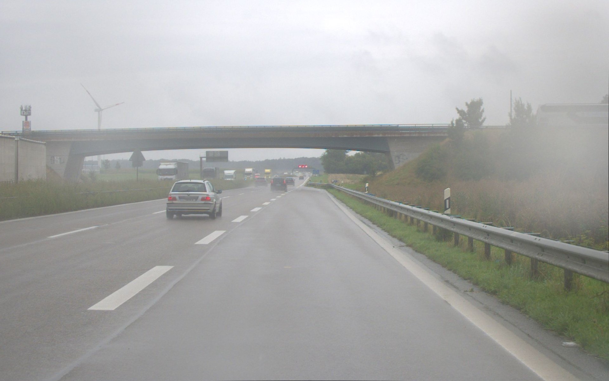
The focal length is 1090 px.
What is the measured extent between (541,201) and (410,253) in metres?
10.3

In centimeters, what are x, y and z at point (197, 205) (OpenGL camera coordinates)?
(-355, -64, -3686)

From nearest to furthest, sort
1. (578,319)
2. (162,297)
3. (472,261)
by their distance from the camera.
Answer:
(578,319)
(162,297)
(472,261)

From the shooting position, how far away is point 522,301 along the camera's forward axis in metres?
13.2

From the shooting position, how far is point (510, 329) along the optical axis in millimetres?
11100

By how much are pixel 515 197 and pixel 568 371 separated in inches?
1063

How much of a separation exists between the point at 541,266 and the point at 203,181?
74.3 ft

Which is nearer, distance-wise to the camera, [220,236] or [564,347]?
[564,347]

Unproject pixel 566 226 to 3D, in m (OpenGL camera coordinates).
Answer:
(6.57, -0.99, -27.05)

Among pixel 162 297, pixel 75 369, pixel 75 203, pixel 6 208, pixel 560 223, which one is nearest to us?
pixel 75 369

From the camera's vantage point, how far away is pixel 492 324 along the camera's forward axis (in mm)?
11589

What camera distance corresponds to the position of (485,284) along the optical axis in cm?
1561

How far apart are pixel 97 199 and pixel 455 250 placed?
3238 centimetres

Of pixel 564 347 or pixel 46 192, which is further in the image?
pixel 46 192

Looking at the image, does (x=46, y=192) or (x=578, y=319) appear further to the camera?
(x=46, y=192)

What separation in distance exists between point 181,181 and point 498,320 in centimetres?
2609

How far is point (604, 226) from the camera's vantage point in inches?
953

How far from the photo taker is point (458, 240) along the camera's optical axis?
25.4 meters

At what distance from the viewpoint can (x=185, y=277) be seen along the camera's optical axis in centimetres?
1677

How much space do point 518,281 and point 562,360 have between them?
6387mm

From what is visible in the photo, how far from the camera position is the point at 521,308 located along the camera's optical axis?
12.8 m

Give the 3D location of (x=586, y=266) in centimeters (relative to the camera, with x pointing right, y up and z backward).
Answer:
(315, -88, -1206)

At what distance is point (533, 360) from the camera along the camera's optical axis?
914 centimetres
